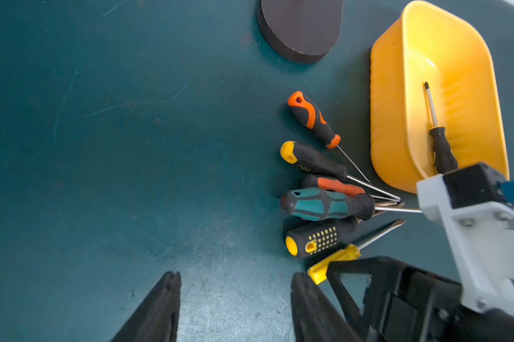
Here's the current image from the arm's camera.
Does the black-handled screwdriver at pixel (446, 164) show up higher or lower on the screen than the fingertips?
higher
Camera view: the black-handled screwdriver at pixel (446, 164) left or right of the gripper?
right
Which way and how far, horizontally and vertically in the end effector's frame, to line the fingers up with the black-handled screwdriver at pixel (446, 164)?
29 cm to the right; 5 cm down
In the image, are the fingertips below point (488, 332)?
no
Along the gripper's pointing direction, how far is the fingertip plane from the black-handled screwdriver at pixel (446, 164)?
21 cm
